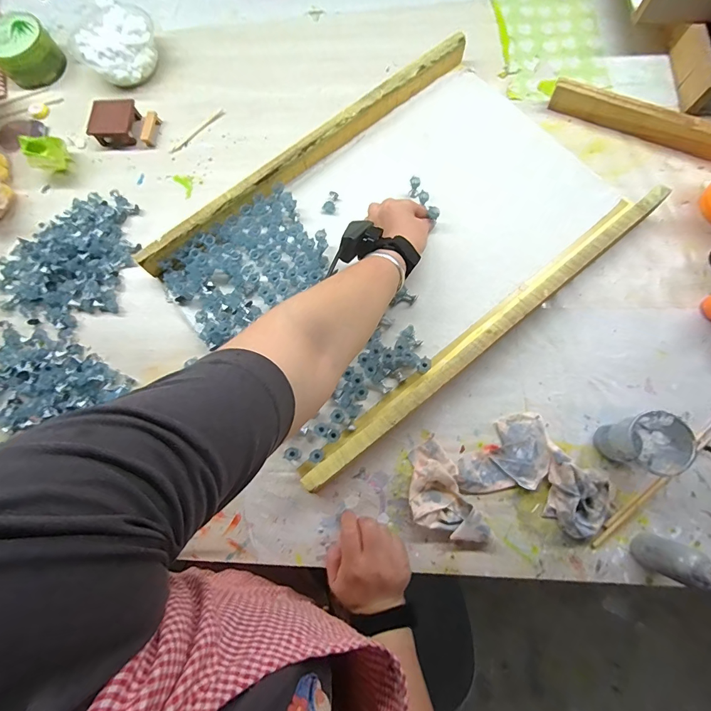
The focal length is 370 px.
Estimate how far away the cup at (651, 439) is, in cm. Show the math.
Edges: (597, 428), (694, 459)
True size ≈ 11.5 cm
Size in the image = sqrt((694 - 597)^2 + (459 - 428)^2) = 102 px
Depth = focal length * true size / size in the image = 370 * 11.5 / 102 = 41.7 cm
